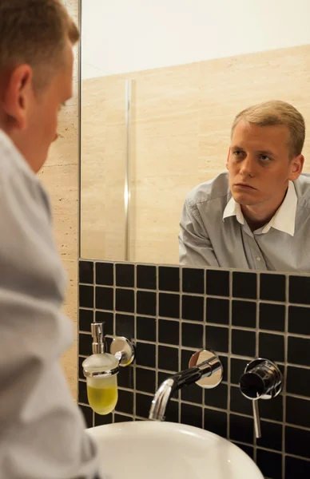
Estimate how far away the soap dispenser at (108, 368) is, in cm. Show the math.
Edges: (117, 336), (99, 414)
Actual size ≈ 18.2 cm
Size in the image = √((117 - 99)² + (414 - 336)²) = 80 px
Focal length ≈ 490 px
Depth = focal length · actual size / size in the image = 490 · 18.2 / 80 = 111.5 cm
